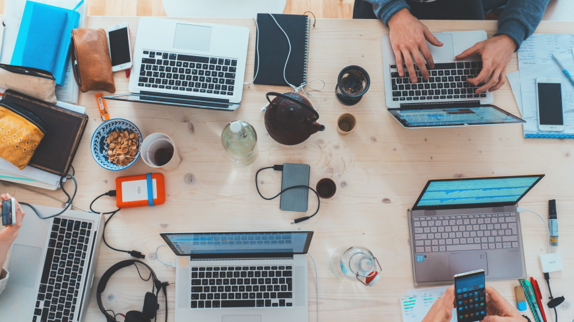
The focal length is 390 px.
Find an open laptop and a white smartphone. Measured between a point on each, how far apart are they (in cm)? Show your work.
Open laptop: at (187, 64), depth: about 106.5 cm
White smartphone: at (549, 104), depth: about 110.6 cm
Offset across the image: about 103.0 cm
Depth offset = 110.6 - 106.5 = 4.1 cm
Total distance = sqrt(offset across the image^2 + depth offset^2) = sqrt(103.0^2 + 4.1^2) = 103.1 cm
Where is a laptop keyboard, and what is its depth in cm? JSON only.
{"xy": [465, 232], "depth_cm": 104.8}
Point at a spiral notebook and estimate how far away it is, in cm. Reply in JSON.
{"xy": [281, 49], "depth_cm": 111.7}
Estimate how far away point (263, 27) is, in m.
1.123
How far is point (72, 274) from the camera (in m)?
0.981
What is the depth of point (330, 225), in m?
1.059
